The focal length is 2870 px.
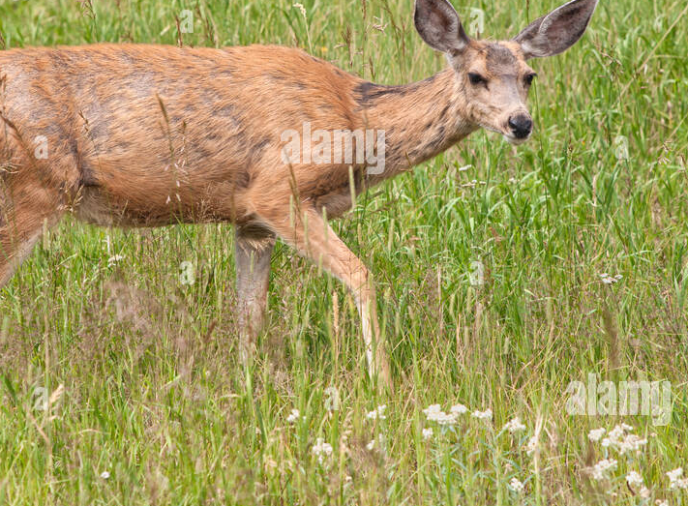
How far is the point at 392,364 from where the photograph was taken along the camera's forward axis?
9.74 meters

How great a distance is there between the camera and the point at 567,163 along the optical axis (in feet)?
39.2

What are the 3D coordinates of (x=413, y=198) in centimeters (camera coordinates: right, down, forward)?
(29, -22, 1184)

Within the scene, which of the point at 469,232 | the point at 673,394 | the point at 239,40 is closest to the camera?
the point at 673,394

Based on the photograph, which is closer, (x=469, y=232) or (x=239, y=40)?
(x=469, y=232)

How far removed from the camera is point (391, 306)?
34.6 feet

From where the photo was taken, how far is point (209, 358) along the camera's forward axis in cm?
912

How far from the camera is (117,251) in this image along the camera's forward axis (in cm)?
1091

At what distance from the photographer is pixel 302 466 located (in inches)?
305

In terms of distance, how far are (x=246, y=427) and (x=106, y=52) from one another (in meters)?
2.52

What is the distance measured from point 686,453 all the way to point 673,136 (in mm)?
4078

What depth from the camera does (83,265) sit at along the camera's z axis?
10.9 metres

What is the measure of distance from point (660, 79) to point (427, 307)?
332 cm

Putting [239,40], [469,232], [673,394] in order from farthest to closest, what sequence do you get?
[239,40] → [469,232] → [673,394]

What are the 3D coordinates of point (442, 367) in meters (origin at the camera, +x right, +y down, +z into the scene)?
(0.32, 0.37, 9.37)

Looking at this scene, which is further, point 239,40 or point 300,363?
point 239,40

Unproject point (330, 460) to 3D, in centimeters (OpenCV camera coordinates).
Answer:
(-4, 57, 791)

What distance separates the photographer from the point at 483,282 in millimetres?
10546

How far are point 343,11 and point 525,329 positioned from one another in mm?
3940

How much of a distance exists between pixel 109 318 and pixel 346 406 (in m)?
0.99

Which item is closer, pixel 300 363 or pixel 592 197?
pixel 300 363

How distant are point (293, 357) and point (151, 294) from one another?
52cm

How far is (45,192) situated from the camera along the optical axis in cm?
1002
